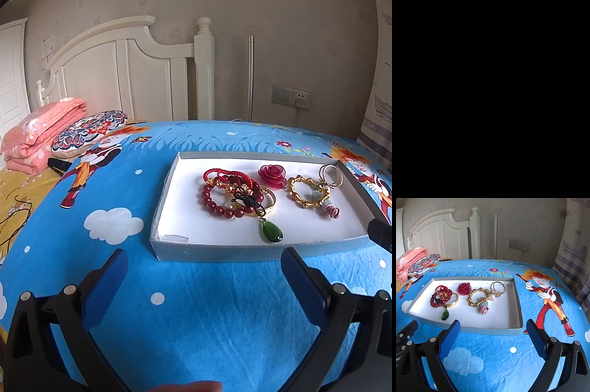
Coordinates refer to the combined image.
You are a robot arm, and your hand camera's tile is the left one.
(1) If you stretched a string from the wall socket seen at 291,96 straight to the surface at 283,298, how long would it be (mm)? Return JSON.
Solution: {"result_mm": 826}
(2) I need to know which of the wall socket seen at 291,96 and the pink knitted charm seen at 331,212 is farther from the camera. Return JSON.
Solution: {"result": "wall socket"}
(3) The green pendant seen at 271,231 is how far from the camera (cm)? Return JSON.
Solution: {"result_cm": 18.6}
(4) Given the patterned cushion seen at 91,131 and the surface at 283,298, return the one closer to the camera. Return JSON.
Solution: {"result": "surface at 283,298"}
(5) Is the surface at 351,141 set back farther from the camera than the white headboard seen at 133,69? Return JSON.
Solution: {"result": false}
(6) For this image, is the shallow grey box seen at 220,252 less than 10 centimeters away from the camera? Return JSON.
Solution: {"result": false}
